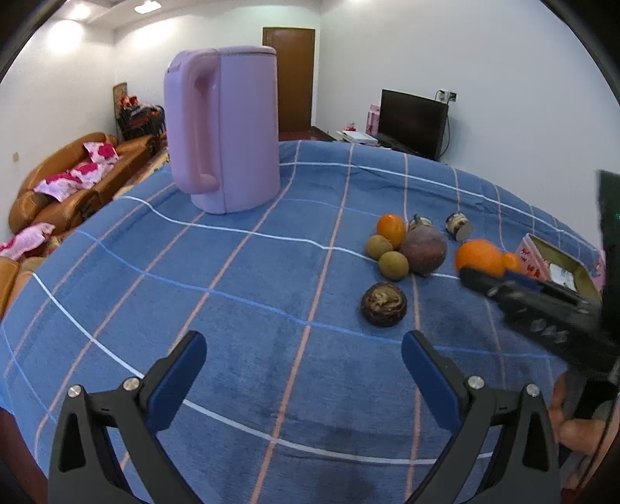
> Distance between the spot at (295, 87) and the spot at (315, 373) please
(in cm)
Just about 443.3 centimetres.
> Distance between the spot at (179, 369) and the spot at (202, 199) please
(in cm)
Just about 25.7 centimetres.
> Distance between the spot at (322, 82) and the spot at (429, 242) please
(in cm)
Just about 420.6 centimetres.
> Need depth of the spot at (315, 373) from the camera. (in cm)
Maybe 14.8 centimetres.
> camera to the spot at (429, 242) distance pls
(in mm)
Looks like 197 millimetres.
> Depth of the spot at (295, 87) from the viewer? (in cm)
I'd estimate 326.6 centimetres.
